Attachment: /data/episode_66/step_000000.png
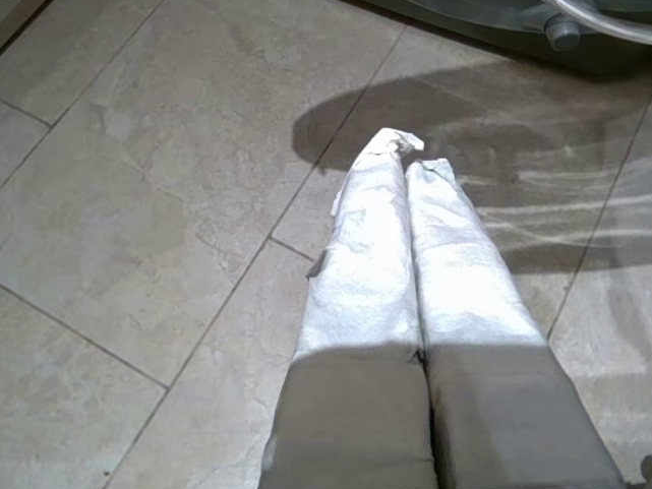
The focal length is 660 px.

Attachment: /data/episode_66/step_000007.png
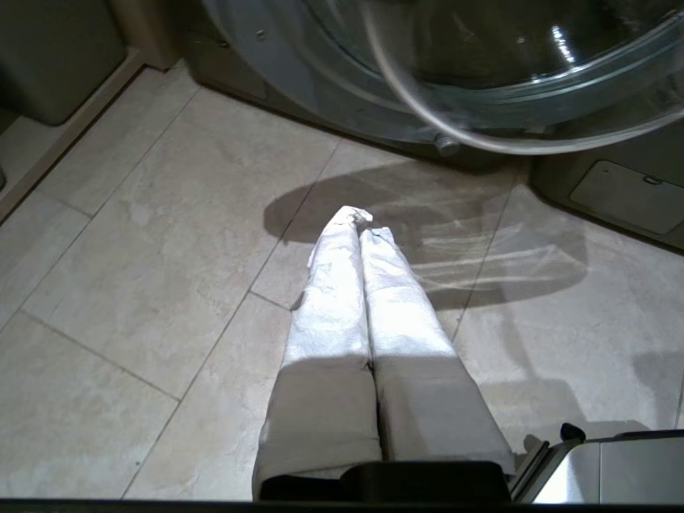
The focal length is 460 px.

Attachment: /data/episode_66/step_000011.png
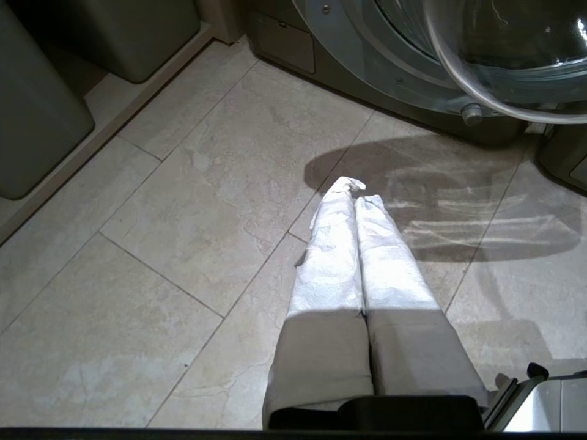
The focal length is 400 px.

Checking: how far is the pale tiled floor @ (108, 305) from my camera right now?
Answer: around 76.5 centimeters
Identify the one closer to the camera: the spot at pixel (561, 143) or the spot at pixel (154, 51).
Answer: the spot at pixel (561, 143)
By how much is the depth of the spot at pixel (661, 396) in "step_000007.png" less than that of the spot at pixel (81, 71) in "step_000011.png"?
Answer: 30.5 centimeters
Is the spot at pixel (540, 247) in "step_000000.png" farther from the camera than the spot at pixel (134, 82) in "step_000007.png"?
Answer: no
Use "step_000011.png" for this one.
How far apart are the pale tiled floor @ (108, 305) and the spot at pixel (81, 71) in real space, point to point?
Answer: around 59.4 centimeters
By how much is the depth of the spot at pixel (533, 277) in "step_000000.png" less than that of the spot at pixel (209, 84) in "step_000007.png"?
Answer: 21.0 centimeters
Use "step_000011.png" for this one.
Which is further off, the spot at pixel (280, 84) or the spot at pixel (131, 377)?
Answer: the spot at pixel (280, 84)
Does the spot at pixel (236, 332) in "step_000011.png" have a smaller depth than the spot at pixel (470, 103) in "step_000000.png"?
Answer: yes
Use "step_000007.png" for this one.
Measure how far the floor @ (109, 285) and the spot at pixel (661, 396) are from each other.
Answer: around 87.2 centimeters
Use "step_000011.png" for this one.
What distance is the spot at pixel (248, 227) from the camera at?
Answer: around 81.2 centimeters
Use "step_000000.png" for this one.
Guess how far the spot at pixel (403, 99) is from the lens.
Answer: around 85.2 centimeters
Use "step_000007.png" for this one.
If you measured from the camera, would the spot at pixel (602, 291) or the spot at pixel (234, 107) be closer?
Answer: the spot at pixel (602, 291)
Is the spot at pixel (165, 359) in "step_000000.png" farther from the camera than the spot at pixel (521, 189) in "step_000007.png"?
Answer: no
